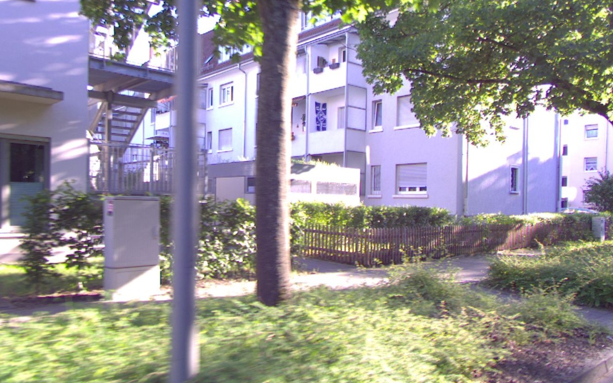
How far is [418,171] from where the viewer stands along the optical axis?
23.4 meters

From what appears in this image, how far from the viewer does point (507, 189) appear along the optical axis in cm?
2457

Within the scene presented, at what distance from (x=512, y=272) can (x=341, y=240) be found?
12.5ft

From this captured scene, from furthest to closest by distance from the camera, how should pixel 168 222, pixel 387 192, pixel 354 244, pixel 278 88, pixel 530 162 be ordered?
pixel 530 162, pixel 387 192, pixel 354 244, pixel 168 222, pixel 278 88

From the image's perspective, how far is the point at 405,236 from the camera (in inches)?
493

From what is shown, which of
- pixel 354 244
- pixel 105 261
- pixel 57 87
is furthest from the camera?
pixel 354 244

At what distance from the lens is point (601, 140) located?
151 ft

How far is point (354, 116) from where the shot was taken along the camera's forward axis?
81.0 ft

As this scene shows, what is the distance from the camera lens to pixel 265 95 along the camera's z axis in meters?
4.40

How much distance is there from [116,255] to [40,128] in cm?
465

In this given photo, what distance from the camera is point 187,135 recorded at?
250 centimetres

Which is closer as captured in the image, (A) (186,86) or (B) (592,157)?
(A) (186,86)

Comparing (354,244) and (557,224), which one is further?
(557,224)

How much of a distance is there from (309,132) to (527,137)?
34.9 feet

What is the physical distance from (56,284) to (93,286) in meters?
0.56

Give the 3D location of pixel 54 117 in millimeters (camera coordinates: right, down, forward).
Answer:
(-5262, -1494, 9997)

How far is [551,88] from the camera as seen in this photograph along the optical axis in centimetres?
1241

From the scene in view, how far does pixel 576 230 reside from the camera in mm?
20993

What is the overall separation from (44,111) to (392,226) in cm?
822

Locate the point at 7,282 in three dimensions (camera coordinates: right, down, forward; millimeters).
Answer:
(-4431, 1295, 6961)

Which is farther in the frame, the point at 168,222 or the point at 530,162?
the point at 530,162

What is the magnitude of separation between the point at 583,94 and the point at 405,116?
11.7m

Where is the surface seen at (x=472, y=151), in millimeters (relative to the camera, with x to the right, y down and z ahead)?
(7009, -1624, 22470)
